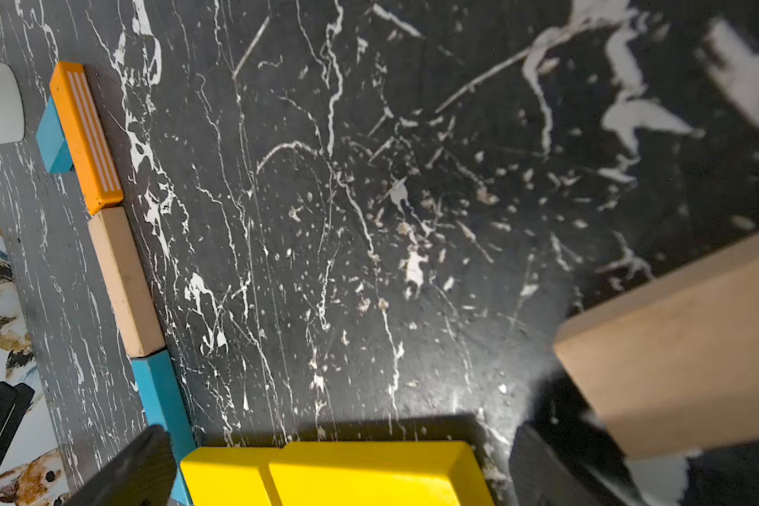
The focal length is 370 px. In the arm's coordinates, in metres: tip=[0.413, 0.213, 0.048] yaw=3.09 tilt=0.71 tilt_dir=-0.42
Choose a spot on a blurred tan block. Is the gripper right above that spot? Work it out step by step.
Blurred tan block: at (723, 342)
Spot straight below the gripper: (411, 377)
Offset right in the image ≈ 0.065 m
Offset up in the image ≈ 0.040 m
Image right, in the arm's axes = (cos(yaw), sin(yaw)) = (cos(3.09), sin(3.09)) = (-0.999, 0.052)
Image up, in the arm's axes = (-sin(yaw), cos(yaw)) = (-0.052, -0.999)
Move = offset right × image right + offset up × image up = 0.065 × (-0.999, 0.052) + 0.040 × (-0.052, -0.999) = (-0.067, -0.037) m
New position = tip + move = (0.413, 0.213) + (-0.067, -0.037) = (0.346, 0.176) m
Length of the move = √((-0.067)² + (-0.037)²) = 0.077 m
Lined up (within 0.02 m)? 0.077 ≥ 0.02, so no
